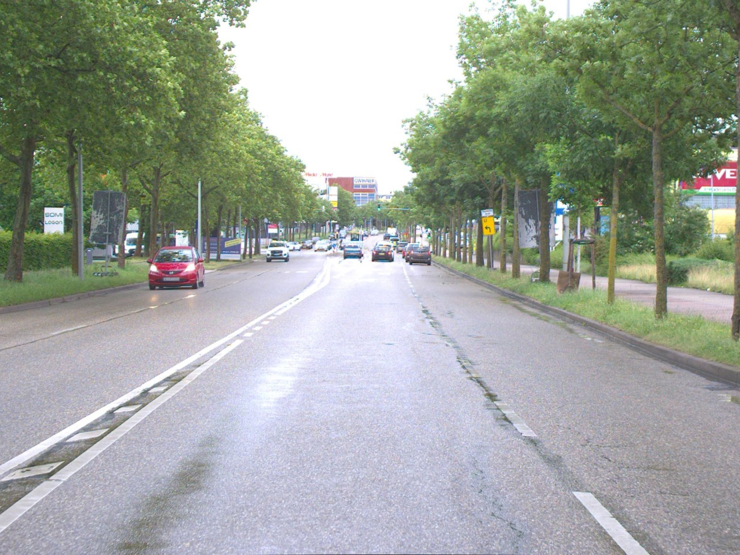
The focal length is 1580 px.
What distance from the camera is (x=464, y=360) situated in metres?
21.5

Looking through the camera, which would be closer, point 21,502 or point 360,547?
point 360,547

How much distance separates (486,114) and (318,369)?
32897mm

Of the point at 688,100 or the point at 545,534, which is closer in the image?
the point at 545,534

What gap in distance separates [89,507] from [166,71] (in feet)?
98.1

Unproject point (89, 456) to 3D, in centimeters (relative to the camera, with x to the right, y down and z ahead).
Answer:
(-198, 125, 1117)

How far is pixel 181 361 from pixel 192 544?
12190mm

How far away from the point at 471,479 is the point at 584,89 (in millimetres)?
27773

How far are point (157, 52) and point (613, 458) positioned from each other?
94.5 ft

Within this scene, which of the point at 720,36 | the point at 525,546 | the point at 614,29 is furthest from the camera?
the point at 614,29

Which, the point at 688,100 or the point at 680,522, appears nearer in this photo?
the point at 680,522

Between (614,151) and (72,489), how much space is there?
28.0m

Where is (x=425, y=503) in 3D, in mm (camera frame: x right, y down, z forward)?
(330, 1345, 9479)

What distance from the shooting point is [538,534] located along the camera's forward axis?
8645mm

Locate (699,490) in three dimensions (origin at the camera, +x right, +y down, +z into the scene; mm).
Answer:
(2199, 1408, 10573)

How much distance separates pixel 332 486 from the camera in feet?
32.6

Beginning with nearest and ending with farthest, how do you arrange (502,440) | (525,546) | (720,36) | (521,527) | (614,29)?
(525,546) < (521,527) < (502,440) < (720,36) < (614,29)

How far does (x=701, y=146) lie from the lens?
3746 centimetres

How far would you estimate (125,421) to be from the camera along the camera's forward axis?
1312cm

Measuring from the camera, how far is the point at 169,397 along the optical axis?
15086 millimetres

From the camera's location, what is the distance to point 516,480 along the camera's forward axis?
34.7 feet

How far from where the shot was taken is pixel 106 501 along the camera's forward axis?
935 cm

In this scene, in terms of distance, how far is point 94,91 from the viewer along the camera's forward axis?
127 ft
